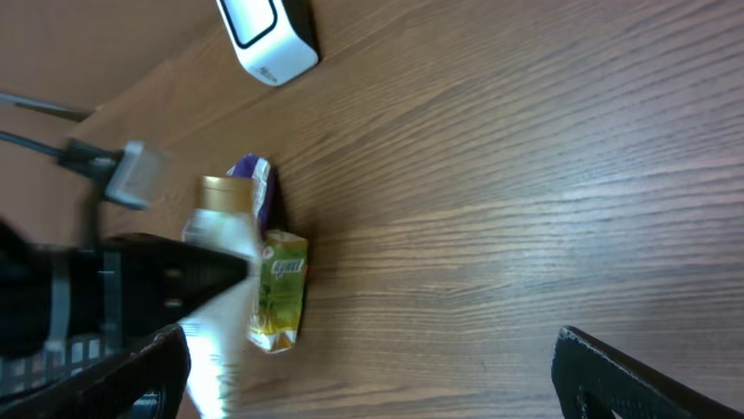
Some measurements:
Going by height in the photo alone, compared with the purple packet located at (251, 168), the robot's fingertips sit lower.
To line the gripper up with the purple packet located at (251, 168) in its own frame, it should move 14.7 centimeters left and 7.8 centimeters down.
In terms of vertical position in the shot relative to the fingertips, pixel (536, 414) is further down.
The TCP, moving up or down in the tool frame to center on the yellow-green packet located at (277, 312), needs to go 21.3 centimeters down.
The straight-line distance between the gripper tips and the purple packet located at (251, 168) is 40.7 centimeters.
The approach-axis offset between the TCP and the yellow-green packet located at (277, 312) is 26.6 centimeters.
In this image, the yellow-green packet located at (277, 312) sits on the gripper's left.
